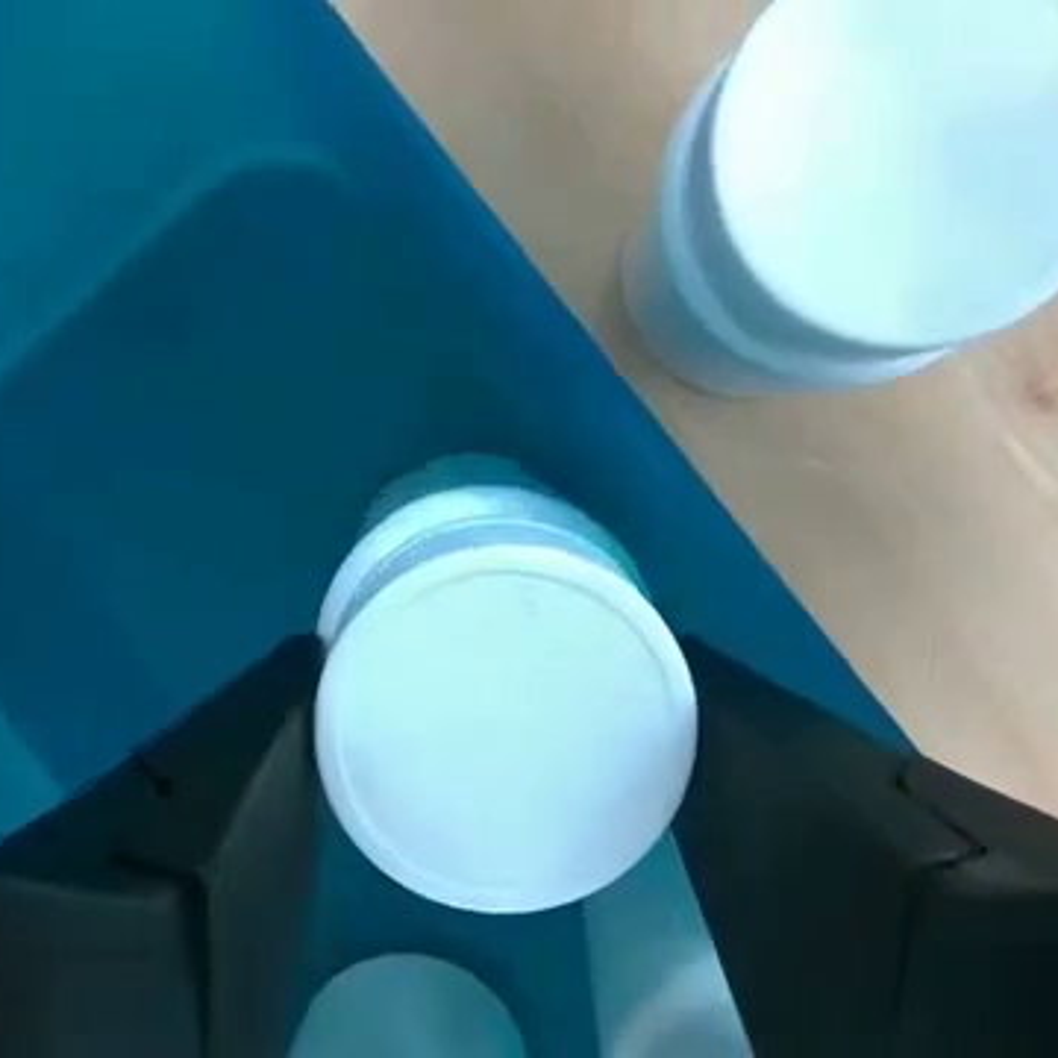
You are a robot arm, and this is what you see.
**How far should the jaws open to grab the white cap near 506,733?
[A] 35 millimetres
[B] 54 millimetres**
[A]

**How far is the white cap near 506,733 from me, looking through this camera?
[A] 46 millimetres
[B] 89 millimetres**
[B]

